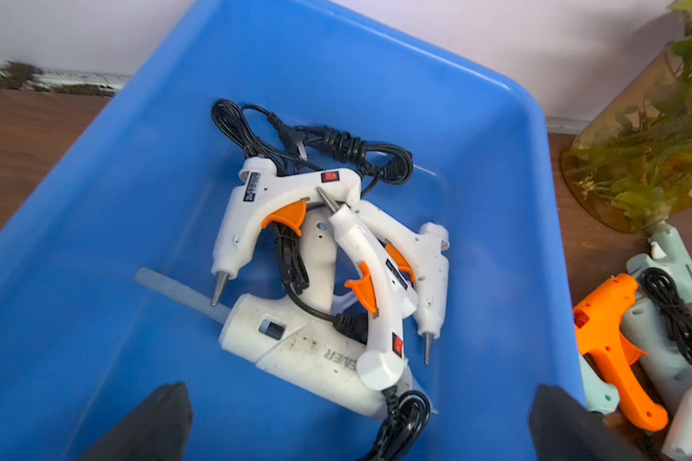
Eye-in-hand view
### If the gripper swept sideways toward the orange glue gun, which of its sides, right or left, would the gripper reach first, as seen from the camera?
left

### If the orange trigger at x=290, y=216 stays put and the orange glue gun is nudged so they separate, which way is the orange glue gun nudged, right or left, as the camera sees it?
right

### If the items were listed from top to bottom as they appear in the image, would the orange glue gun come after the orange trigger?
yes

